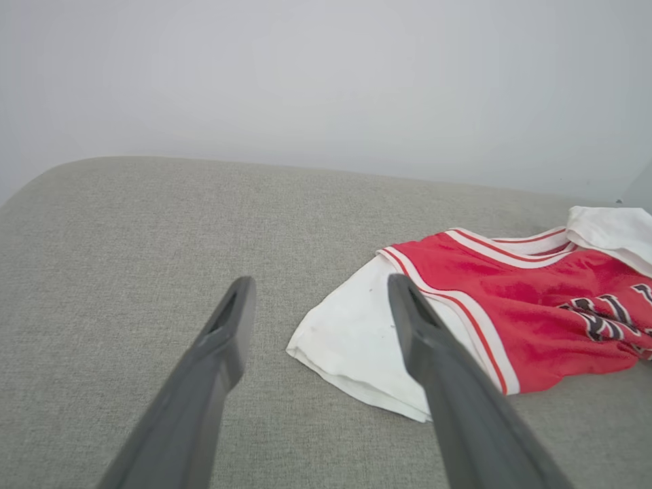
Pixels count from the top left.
| the spot at (155,210) distance from viewpoint | 0.328 m. |
| the spot at (432,341) camera range | 0.076 m. |
| the spot at (318,440) vs the spot at (327,38) closest | The spot at (318,440). |
| nearest pick (the spot at (15,218), the spot at (407,96)) | The spot at (15,218). |
| depth of the spot at (353,153) | 0.586 m. |
| distance the spot at (327,38) to the spot at (155,210) | 0.335 m. |
| straight-line distance the spot at (407,96) to the spot at (15,218) | 0.527 m. |
| Euclidean the spot at (318,440)–the spot at (353,153) | 0.479 m. |
